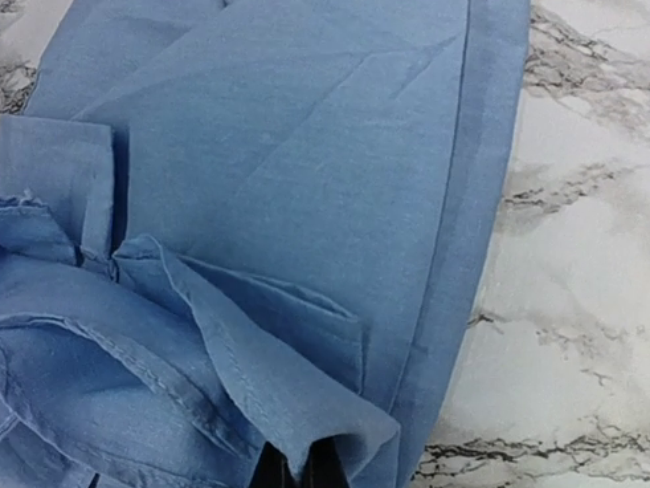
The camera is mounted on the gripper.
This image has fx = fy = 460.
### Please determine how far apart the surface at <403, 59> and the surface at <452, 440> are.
About 14.2 cm.

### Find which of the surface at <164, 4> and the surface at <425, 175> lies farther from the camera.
The surface at <164, 4>.

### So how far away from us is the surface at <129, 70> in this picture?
About 20.3 cm.

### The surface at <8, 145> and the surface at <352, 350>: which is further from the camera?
The surface at <8, 145>.

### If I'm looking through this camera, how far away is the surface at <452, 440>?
About 15.2 cm.

